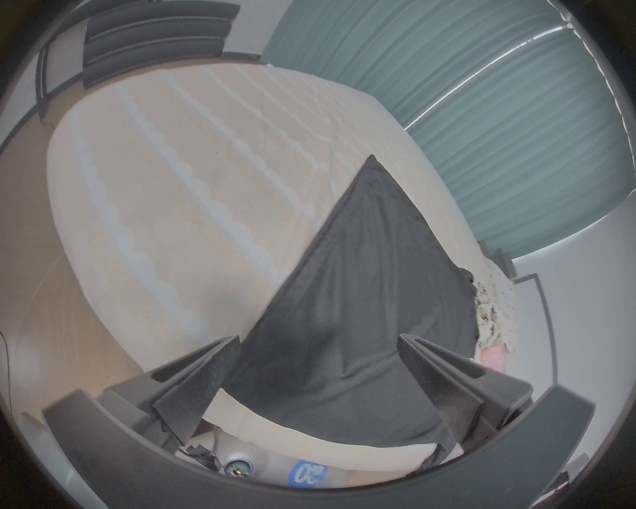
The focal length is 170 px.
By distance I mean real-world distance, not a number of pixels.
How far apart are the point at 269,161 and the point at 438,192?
2.719 feet

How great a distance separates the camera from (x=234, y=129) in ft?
0.558

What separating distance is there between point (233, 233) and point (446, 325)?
40.5cm

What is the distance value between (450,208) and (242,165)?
94.8cm

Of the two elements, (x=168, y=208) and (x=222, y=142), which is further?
(x=222, y=142)

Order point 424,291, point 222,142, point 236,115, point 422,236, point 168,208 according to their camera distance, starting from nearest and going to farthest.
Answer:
point 168,208, point 222,142, point 236,115, point 424,291, point 422,236

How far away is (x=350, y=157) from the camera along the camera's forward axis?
0.292 metres

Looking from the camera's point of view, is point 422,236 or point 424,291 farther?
point 422,236

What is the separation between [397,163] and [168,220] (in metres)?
0.535

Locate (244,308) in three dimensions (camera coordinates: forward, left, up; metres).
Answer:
(0.123, 0.056, -0.041)

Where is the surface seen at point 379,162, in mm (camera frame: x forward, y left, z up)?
(359, -145, 217)

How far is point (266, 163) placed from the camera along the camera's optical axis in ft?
0.589

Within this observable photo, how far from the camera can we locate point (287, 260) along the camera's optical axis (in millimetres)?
156

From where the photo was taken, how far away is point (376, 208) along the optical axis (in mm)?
266

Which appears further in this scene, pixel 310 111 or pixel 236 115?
pixel 310 111

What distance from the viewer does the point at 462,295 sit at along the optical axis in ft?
1.279

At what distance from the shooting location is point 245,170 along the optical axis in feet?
0.532

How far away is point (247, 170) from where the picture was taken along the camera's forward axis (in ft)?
0.536

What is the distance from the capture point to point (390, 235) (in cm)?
26.2

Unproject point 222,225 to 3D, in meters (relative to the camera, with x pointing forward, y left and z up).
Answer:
(0.133, 0.081, 0.025)

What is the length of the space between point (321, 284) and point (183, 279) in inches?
4.66

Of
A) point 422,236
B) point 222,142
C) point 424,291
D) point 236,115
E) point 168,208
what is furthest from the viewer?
point 422,236

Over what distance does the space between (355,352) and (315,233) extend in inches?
5.17
